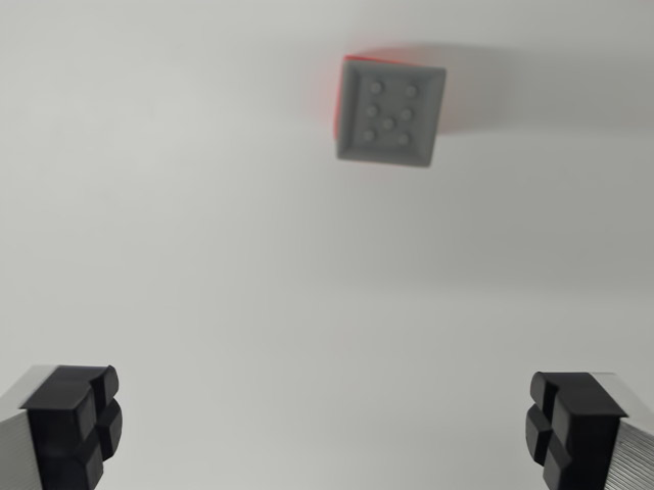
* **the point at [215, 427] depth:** 0.477 metres
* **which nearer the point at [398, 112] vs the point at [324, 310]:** the point at [398, 112]
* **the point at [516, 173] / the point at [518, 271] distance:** 0.083 metres
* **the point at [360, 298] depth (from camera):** 0.439 metres
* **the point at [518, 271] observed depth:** 0.433 metres
